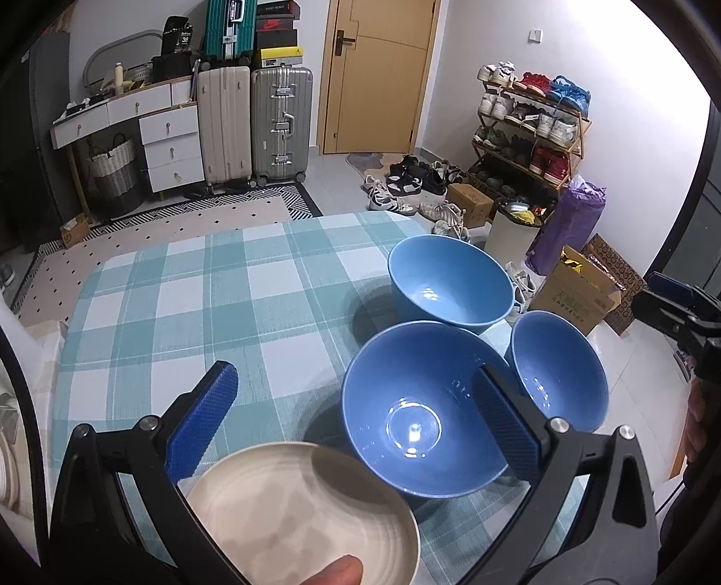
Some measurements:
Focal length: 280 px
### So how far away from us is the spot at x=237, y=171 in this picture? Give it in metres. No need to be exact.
Close to 1.71 m.

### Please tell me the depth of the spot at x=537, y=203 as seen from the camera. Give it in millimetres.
Looks like 1582 mm.

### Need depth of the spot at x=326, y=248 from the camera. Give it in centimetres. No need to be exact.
Its depth is about 55 cm.

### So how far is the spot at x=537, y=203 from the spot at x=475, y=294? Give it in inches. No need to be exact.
The distance is about 65 in.

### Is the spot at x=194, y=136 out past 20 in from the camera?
Yep

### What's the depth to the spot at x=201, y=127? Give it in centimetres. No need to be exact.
Estimated at 136 cm.

